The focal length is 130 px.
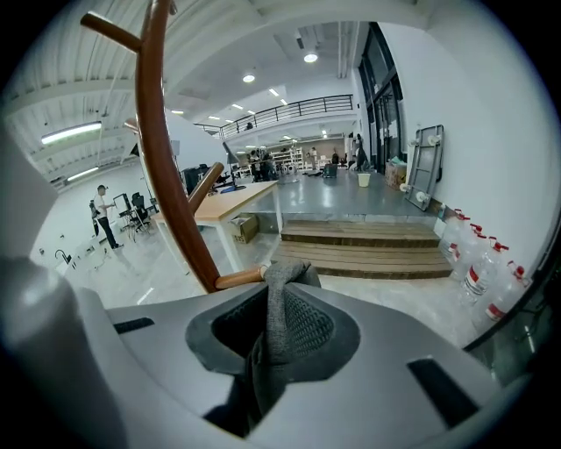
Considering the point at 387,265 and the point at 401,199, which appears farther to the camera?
the point at 401,199

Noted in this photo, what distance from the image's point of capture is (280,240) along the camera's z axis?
1.569m

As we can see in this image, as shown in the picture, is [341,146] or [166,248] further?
[341,146]

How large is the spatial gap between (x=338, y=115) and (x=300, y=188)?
4797 mm

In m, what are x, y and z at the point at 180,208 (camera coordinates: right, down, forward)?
(-0.112, -0.014, 0.130)

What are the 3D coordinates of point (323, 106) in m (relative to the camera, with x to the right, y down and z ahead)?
(1.985, -5.082, 4.648)

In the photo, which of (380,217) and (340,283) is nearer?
(340,283)

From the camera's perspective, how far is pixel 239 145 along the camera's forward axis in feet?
19.918

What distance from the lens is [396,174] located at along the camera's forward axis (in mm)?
1947

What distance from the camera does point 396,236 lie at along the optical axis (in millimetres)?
1071

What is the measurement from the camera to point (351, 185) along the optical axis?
2632 millimetres

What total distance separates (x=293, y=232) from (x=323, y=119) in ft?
19.831

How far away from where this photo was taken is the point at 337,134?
5.182m

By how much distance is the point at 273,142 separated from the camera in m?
6.006

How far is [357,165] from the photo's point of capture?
442.5cm

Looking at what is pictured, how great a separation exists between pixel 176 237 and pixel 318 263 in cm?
118.2

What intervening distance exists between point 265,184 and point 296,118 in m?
5.695
